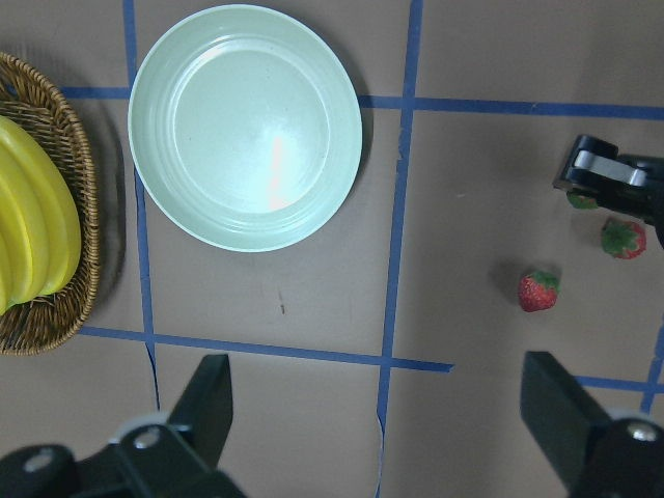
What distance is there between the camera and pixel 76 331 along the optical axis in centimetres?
49.4

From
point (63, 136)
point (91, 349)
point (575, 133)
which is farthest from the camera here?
point (91, 349)

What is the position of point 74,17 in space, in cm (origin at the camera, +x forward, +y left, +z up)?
(41.2, 22.7, 19.7)

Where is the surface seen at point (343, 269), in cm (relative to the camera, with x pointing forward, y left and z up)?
(44.0, -0.4, -2.0)

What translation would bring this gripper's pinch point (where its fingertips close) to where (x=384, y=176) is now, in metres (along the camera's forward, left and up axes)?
(0.254, -0.026, 0.099)

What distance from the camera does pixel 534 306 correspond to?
40.2 centimetres

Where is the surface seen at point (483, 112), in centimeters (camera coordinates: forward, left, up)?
(39.0, -11.6, 10.9)

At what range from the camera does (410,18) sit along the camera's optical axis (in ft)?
1.243

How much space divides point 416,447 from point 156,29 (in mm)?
452

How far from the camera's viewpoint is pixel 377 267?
43.6 centimetres

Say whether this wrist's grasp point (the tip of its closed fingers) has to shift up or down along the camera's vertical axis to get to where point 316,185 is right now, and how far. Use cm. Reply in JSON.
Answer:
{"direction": "up", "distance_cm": 9.2}

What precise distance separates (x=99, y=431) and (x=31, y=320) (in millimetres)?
144

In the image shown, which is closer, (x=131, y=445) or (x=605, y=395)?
(x=131, y=445)

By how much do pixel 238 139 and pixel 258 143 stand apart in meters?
0.018

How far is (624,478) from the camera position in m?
0.082

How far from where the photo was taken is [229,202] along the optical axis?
0.429m

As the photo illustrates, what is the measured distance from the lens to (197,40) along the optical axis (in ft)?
1.277

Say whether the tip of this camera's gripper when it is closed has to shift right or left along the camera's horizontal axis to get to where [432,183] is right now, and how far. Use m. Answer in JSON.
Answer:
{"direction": "right", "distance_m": 0.066}

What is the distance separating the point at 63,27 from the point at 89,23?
2.5 cm

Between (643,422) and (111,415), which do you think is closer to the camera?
(643,422)

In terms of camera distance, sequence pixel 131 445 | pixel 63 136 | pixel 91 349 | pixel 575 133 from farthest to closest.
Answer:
pixel 91 349 > pixel 63 136 > pixel 575 133 > pixel 131 445

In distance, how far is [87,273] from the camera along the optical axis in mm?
439

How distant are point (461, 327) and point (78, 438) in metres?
0.431

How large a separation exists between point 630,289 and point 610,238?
0.203 feet

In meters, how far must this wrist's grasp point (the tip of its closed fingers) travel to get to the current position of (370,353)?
0.307

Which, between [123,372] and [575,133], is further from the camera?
[123,372]

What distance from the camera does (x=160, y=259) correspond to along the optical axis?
46.1cm
